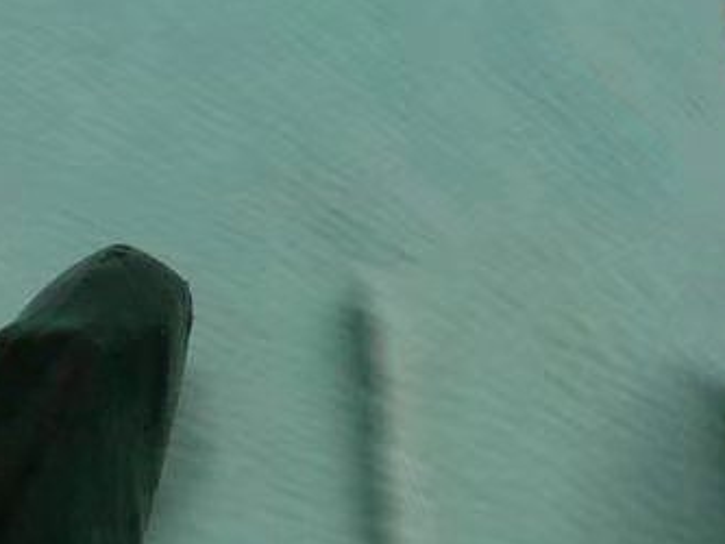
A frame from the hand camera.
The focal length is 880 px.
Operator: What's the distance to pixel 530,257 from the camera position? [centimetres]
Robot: 12.8 cm
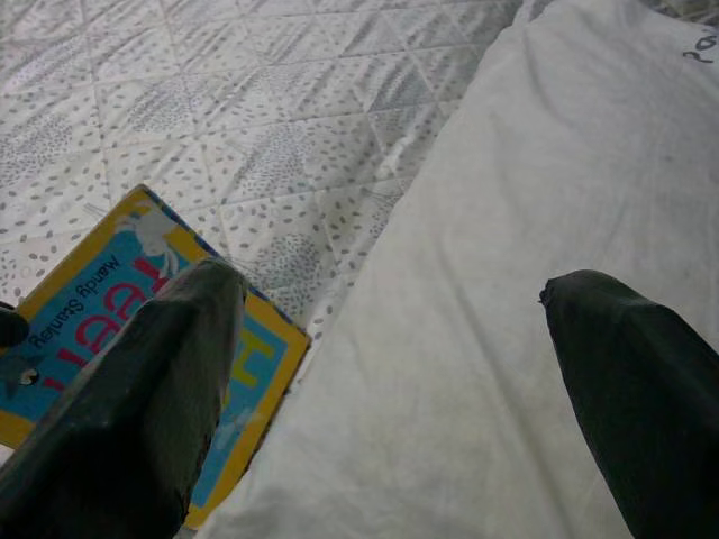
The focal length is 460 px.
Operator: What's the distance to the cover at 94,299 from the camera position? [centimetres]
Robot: 28.5 cm
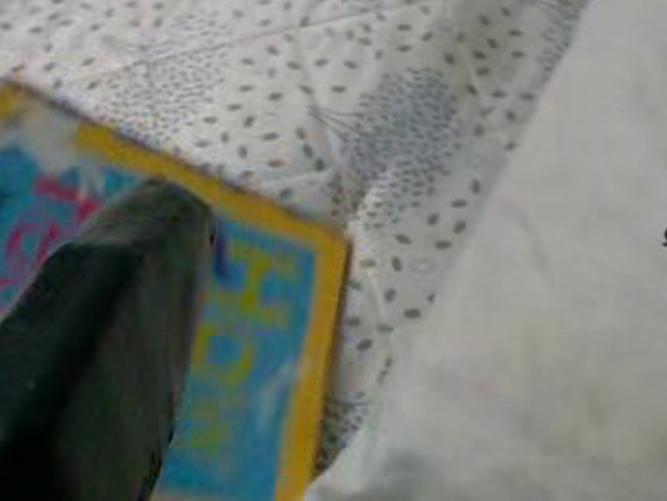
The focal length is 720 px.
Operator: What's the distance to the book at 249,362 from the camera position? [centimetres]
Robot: 36.3 cm
